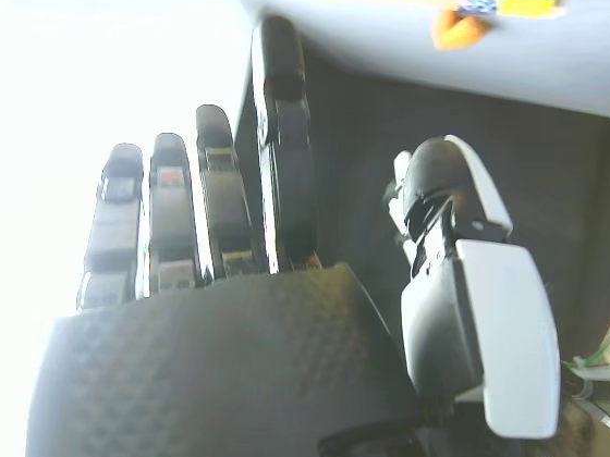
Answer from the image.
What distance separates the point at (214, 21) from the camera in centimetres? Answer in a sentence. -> The depth is 47 cm.
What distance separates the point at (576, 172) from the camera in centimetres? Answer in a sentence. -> The depth is 74 cm.
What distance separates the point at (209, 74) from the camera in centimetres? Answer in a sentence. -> The depth is 49 cm.
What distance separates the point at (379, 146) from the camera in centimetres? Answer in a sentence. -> The depth is 77 cm.
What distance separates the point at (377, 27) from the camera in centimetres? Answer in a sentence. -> The depth is 46 cm.
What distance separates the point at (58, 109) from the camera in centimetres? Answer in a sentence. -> The depth is 39 cm.
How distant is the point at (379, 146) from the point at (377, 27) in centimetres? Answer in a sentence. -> The distance is about 33 cm.
